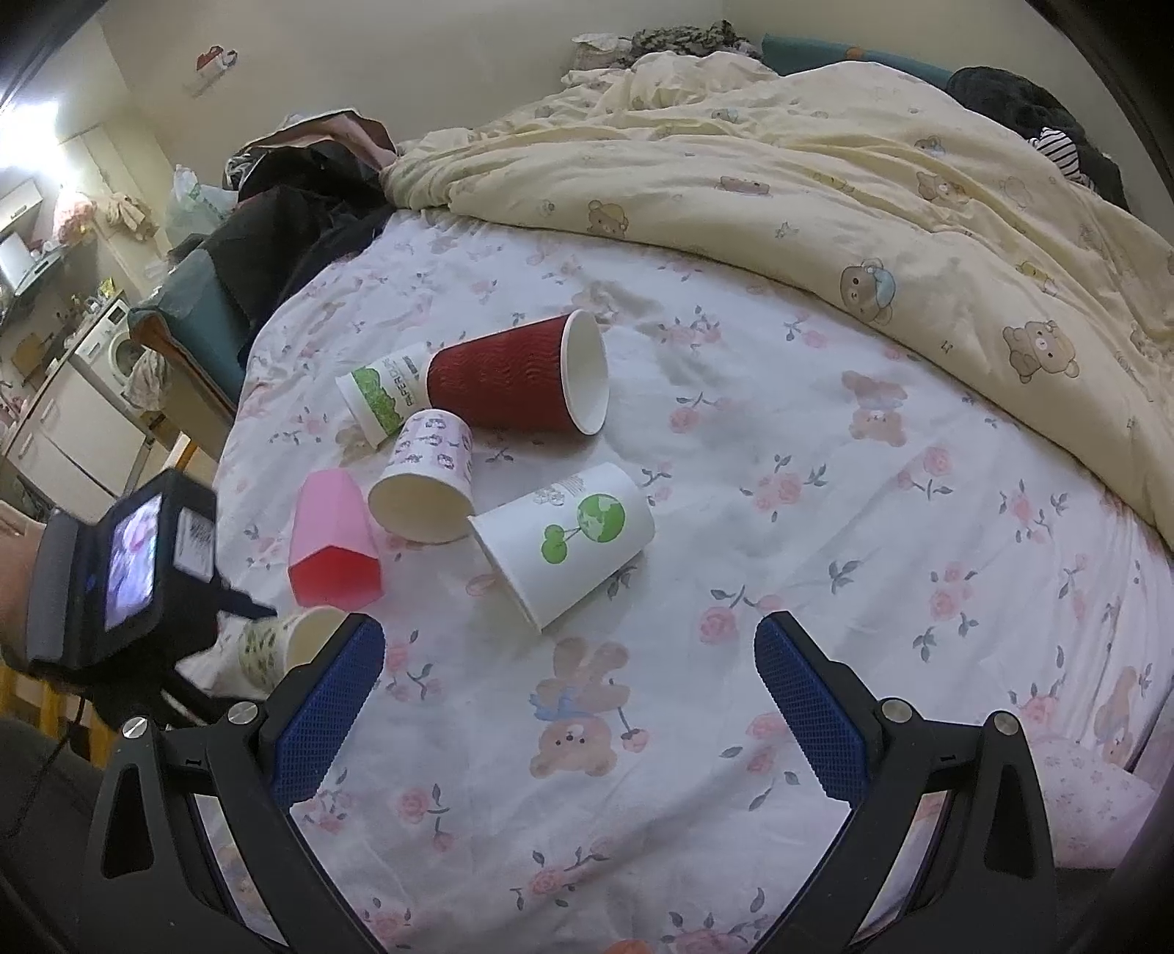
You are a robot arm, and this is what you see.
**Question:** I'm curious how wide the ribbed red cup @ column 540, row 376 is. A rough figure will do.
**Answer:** 7 cm

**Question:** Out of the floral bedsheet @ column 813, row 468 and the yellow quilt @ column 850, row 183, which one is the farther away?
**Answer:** The yellow quilt

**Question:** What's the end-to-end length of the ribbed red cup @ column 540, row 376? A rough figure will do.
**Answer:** 13 cm

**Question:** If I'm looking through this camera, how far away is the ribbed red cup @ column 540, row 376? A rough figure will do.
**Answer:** 27 cm

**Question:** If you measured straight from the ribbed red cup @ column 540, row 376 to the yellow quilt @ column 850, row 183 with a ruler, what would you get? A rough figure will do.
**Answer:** 42 cm

